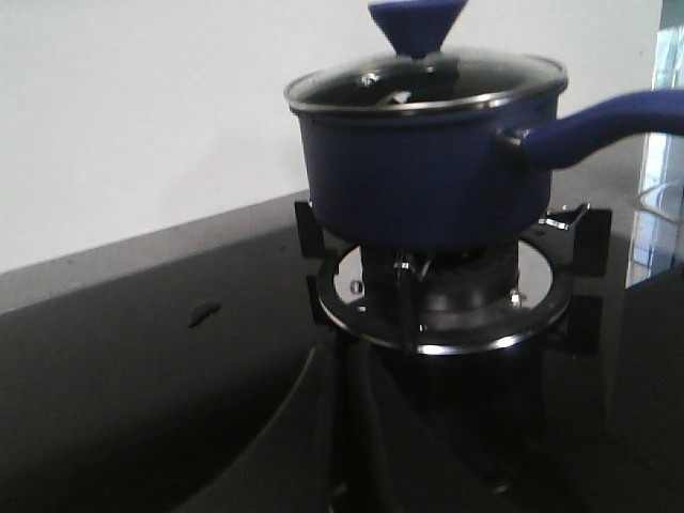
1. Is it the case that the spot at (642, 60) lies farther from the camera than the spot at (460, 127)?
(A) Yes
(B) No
(A)
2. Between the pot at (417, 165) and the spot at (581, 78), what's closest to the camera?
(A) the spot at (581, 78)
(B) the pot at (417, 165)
(B)
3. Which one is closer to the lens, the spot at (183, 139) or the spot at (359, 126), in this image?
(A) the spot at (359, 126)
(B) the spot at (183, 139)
(A)
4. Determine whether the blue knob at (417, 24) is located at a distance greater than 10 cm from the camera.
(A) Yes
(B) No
(A)
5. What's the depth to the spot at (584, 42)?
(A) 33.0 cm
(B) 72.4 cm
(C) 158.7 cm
(B)
